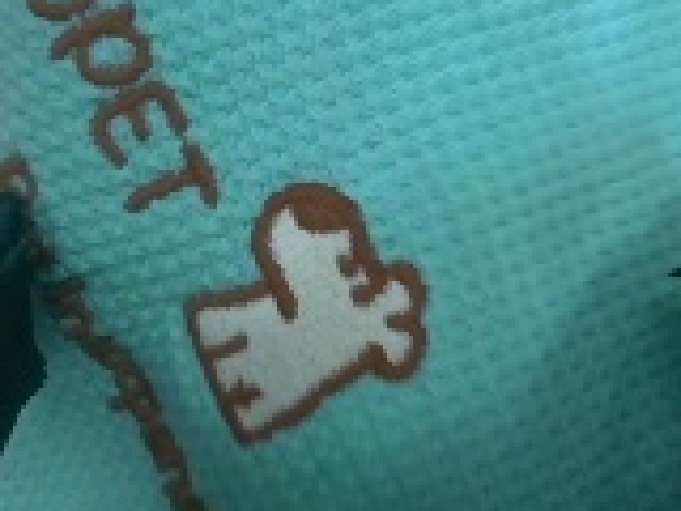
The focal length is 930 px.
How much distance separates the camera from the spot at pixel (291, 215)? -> about 8.9 centimetres
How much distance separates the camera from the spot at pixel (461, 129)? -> about 9.0 centimetres
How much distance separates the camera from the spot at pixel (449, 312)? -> about 9.1 centimetres
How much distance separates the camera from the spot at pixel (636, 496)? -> about 9.6 centimetres
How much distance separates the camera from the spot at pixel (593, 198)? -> about 9.4 centimetres
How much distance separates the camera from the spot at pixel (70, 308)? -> about 9.3 centimetres
